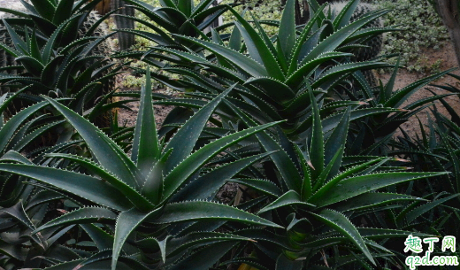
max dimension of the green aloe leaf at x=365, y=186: 0.3 meters
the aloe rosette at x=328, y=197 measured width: 0.5 meters
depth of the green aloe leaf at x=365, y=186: 1.4 meters
